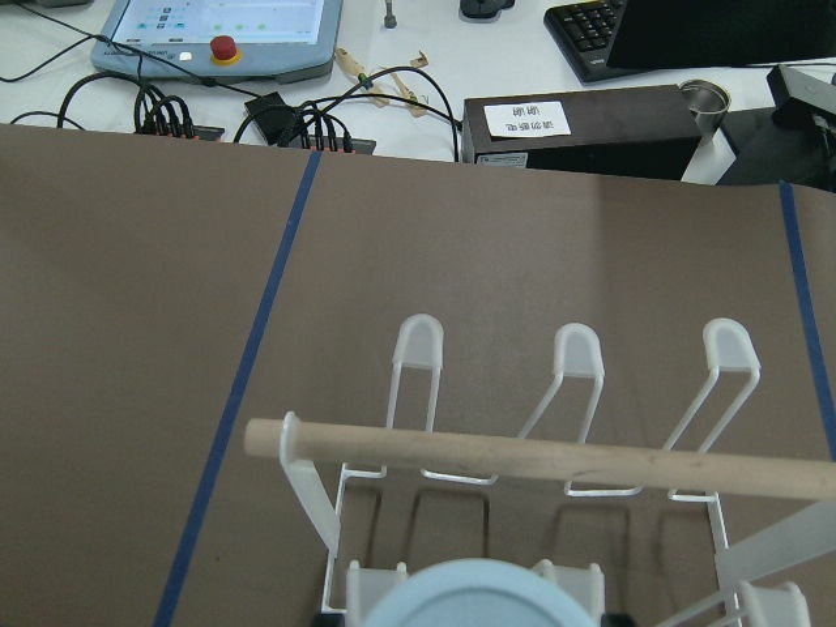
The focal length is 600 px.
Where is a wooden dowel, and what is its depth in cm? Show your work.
Pixel: (460, 453)
Opposite edges: (564, 479), (566, 443)
Span in pixels = sqrt((566 - 564)**2 + (479 - 443)**2) = 36 px
Actual span ~ 1.3 cm
Depth = focal length * actual span / span in pixels = 600 * 1.3 / 36 = 21.7 cm
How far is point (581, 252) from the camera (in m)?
0.474
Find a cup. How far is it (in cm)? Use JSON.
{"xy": [707, 98], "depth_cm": 64.0}
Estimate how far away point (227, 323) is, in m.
0.443
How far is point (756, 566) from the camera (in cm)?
31.1
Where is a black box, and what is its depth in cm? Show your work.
Pixel: (636, 131)
Opposite edges: (464, 116), (699, 134)
Span in pixels = sqrt((699 - 464)**2 + (134 - 116)**2) = 236 px
Actual span ~ 23.2 cm
Depth = focal length * actual span / span in pixels = 600 * 23.2 / 236 = 59.0 cm
